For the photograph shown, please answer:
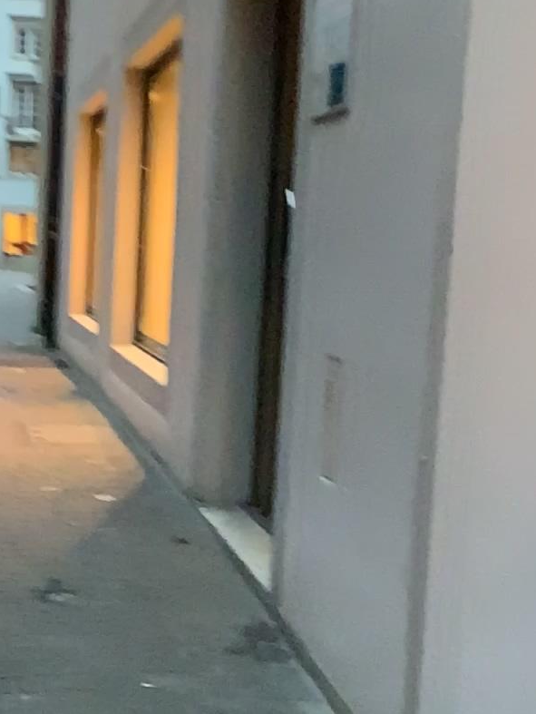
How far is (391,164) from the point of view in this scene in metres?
3.08

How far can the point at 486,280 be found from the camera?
2.81 metres

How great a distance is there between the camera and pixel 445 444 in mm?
2830

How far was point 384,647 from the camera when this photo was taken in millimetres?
2908

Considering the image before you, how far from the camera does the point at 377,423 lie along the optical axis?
9.89 ft

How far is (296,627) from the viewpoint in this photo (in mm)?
3946

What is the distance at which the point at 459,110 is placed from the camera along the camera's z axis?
274cm
